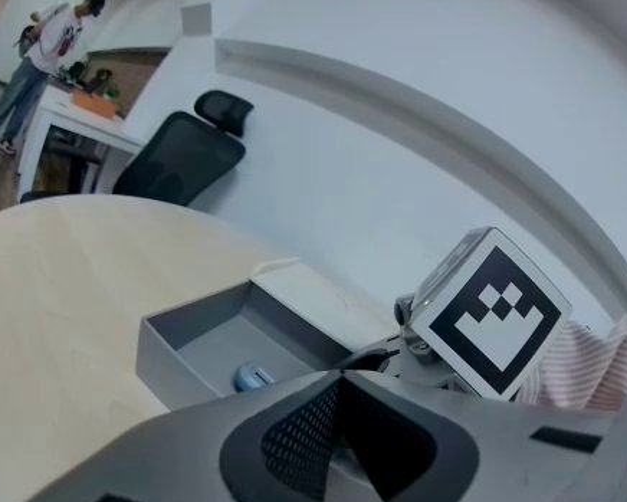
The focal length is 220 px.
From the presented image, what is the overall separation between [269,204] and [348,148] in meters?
0.438

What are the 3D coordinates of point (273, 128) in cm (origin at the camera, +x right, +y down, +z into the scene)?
(-20.6, -60.7, 100.8)

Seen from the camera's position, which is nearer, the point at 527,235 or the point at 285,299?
the point at 285,299

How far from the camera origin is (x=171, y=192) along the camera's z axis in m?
0.919

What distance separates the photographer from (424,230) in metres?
0.766

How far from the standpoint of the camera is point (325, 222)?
91.2 cm

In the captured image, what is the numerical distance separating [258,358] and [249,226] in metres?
0.907

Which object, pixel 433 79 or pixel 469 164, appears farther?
pixel 469 164

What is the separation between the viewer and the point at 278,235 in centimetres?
99.5

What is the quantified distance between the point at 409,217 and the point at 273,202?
0.604 meters

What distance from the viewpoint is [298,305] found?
0.738 feet

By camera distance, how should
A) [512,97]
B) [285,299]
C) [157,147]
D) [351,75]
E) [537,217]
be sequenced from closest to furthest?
1. [285,299]
2. [512,97]
3. [537,217]
4. [351,75]
5. [157,147]

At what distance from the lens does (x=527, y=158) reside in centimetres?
49.9

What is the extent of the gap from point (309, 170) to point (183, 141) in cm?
67.1

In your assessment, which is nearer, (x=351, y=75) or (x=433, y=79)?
(x=433, y=79)

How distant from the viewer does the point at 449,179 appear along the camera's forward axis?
0.728 meters

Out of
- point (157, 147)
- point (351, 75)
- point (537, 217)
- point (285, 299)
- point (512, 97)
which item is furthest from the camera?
point (157, 147)

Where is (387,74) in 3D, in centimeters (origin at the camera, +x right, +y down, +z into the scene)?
(25.9, -67.7, 66.2)

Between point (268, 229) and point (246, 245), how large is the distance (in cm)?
42.2

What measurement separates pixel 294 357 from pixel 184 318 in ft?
0.462

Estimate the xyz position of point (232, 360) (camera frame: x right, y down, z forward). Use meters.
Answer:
(-0.080, 0.104, 0.191)

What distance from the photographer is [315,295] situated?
279mm

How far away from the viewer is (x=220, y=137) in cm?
97.5
